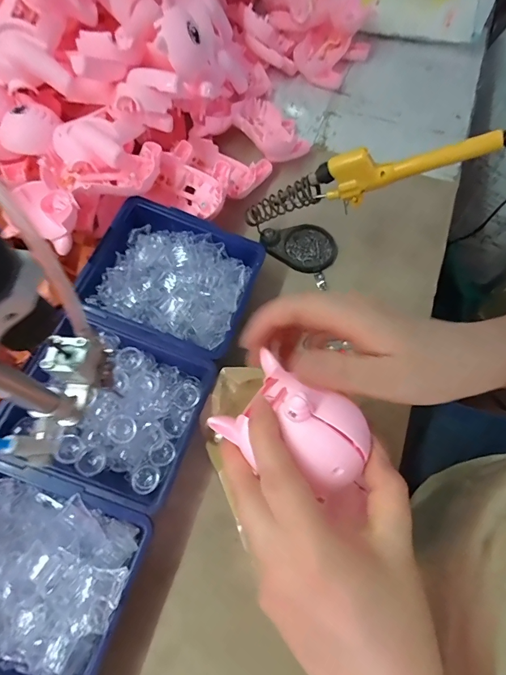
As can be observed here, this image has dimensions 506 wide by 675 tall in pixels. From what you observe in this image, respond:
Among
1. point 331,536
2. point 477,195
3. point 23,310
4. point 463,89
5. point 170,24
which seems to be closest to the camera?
point 23,310

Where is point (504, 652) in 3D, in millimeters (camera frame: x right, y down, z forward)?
(158, 198, 225)

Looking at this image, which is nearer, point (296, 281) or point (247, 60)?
point (296, 281)

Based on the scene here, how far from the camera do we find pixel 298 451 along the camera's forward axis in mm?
174

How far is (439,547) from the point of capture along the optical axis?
33.5 cm

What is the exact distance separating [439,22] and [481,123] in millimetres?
269

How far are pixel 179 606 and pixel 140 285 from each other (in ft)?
1.002

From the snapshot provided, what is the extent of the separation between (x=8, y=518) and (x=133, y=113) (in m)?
0.414

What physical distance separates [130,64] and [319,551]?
0.478 metres

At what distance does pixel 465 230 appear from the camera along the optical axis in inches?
31.50

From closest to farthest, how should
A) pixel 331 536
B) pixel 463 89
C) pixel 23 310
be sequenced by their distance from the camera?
pixel 23 310 → pixel 331 536 → pixel 463 89

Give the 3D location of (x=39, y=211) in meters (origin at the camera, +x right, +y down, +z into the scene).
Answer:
(-0.221, -0.131, 0.377)

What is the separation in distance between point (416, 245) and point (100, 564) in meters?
0.493

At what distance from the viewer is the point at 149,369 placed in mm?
354

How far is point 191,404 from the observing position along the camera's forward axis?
35.0 centimetres

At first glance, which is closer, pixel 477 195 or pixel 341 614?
pixel 341 614

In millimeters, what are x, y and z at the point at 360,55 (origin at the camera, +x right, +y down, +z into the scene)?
(173, -452, 581)

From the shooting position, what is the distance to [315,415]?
7.01 inches

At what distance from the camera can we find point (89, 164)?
38.0 centimetres

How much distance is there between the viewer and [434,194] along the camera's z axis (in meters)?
0.488

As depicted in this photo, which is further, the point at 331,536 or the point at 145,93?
the point at 145,93

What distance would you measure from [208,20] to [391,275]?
376mm

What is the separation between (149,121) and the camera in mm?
420
